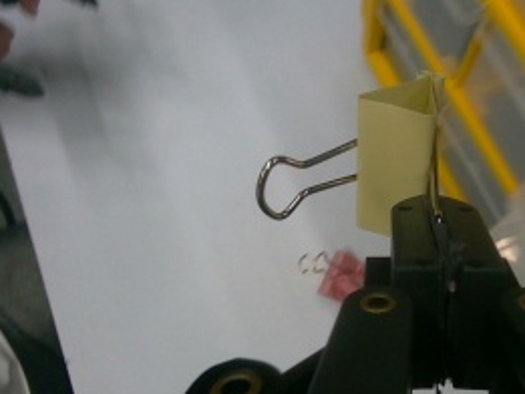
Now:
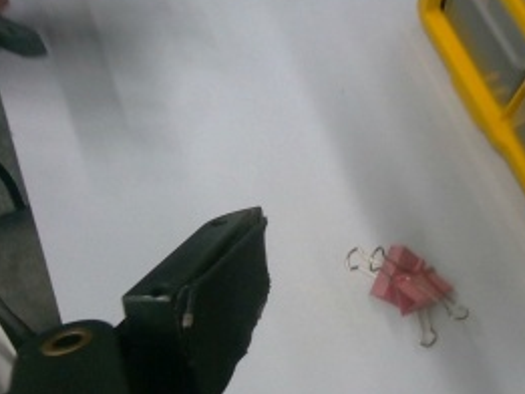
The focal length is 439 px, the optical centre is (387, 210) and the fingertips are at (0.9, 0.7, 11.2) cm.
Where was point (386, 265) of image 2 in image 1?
[330, 268]
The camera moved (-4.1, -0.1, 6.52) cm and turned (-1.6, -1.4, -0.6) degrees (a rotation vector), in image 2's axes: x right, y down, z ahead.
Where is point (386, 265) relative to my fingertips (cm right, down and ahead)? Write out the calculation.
Same point in image 1: (330, 268)
Lens distortion: small
With the camera's turn undone = (330, 268) rotated by (1.6, 1.4, 0.6) degrees = (341, 255)
Disparity in x = 341 - 386 = -45 px
Pixels from centre = 341 - 387 = -46 px
Depth = (focal length * move right - pixels from centre * move ahead) / disparity = (439 * (-4.1) - (-46) * 6.52) / (-45) = (-1799.9 - (-299.92)) / (-45) = -1499.98 / (-45) = 33.3 cm
Right of the camera = (x - centre x) * depth / focal length = (386 - 387) * 33.3 / 439 = -0.1 cm
Down from the camera = (y - centre y) * depth / focal length = (265 - 210) * 33.3 / 439 = 4.2 cm
Offset = (right, down, depth) - fingertips = (-0.1, 4.2, 33.3) - (0.9, 0.7, 11.2) = (-1.0, 3.5, 22.1) cm
Between the fingers? no
